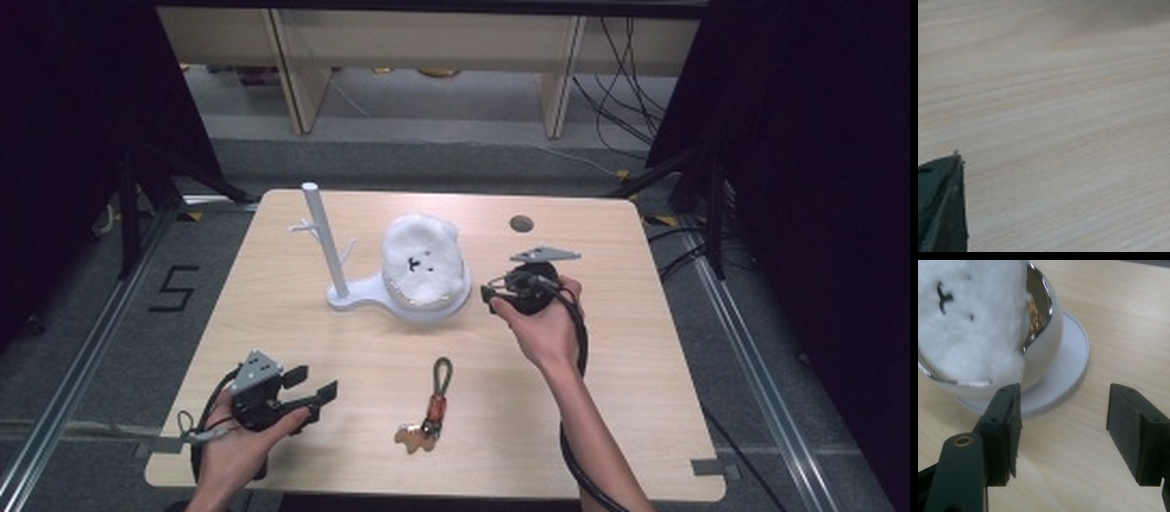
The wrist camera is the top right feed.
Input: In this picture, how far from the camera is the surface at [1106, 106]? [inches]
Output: It's 7.8 in away.
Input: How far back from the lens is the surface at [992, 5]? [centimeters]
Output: Maybe 23.3 cm.
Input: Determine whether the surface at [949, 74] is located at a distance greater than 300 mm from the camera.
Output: No.
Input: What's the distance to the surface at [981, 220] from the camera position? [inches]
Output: 5.9 in or so.
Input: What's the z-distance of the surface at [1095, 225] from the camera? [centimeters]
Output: Roughly 15.7 cm.
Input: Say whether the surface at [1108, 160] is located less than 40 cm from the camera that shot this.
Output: Yes.
